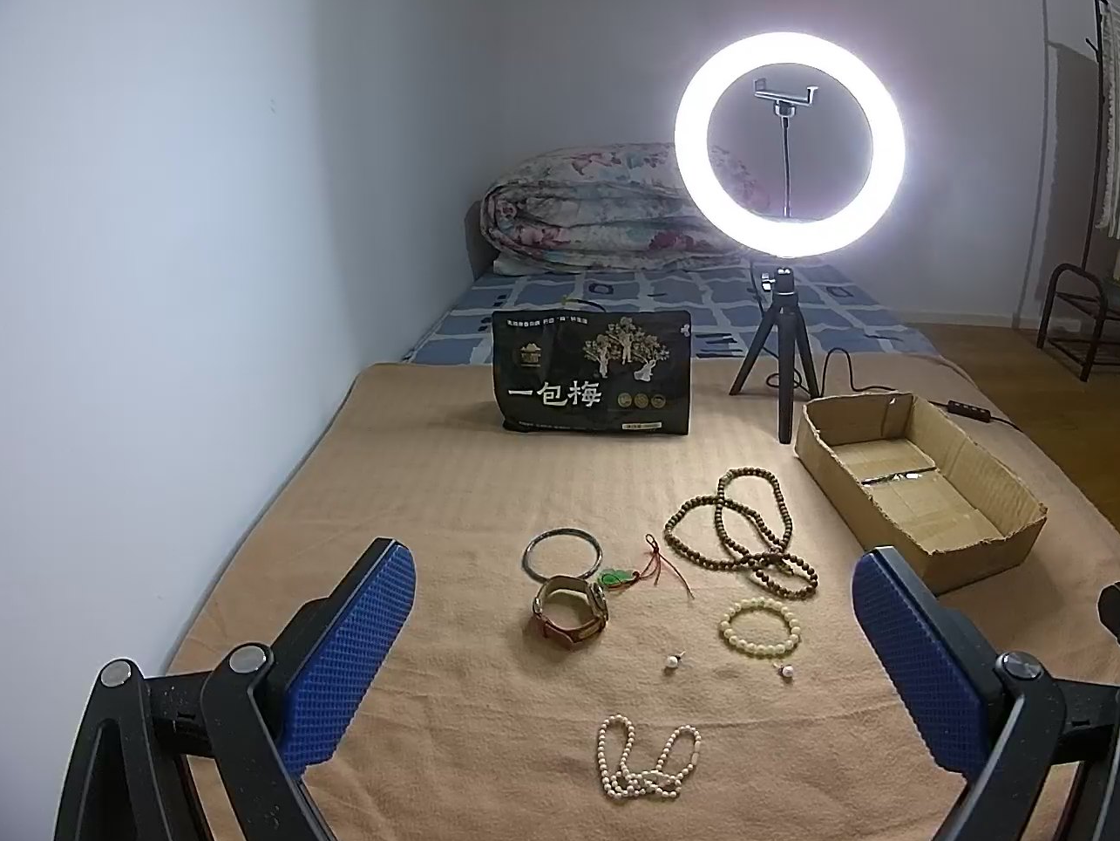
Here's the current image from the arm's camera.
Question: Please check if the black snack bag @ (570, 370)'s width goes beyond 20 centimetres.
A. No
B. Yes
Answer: A.

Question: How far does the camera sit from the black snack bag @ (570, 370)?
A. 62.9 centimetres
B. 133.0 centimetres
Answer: A.

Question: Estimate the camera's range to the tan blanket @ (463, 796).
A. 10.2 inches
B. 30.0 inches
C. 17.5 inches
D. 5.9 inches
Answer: A.

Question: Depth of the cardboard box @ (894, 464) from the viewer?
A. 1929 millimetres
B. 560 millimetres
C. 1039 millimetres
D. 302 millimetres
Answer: B.

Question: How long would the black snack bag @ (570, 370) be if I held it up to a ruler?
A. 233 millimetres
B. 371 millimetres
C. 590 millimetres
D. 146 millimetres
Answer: A.

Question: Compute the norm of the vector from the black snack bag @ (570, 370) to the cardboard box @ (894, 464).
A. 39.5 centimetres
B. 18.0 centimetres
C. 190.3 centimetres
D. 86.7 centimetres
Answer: A.

